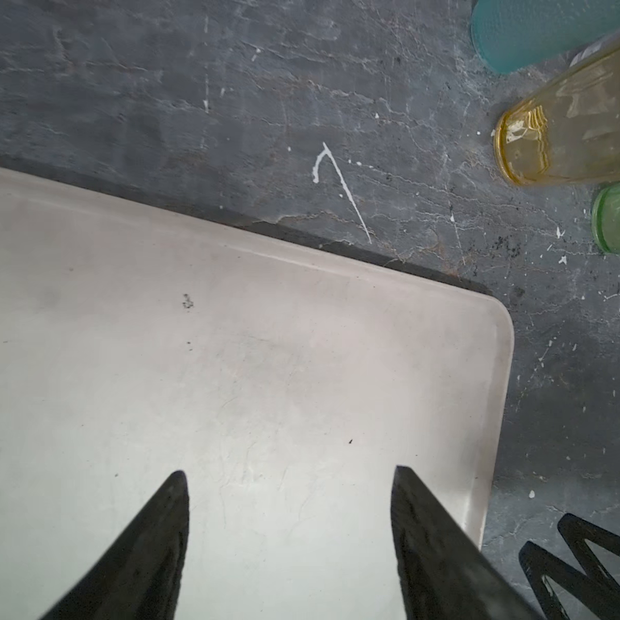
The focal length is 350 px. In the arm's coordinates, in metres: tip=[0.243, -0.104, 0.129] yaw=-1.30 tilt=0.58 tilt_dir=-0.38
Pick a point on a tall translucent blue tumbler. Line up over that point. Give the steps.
Tall translucent blue tumbler: at (521, 31)
Spot straight below the gripper: (213, 384)
Gap right in the picture ≈ 0.202 m
Gap up in the picture ≈ 0.216 m
Picture right, in the arm's axes = (cos(yaw), sin(yaw)) = (cos(-1.30), sin(-1.30)) = (0.267, -0.964)
Picture up, in the arm's axes = (-sin(yaw), cos(yaw)) = (0.964, 0.267)
Move = gap right × picture right + gap up × picture up = 0.202 × (0.267, -0.964) + 0.216 × (0.964, 0.267) = (0.262, -0.137) m
New position = tip + move = (0.243, -0.104) + (0.262, -0.137) = (0.505, -0.241) m
Distance to move = √(0.262² + (-0.137)²) = 0.296 m
Lined up to begin with (within 0.02 m)? 0.296 ≥ 0.02, so no
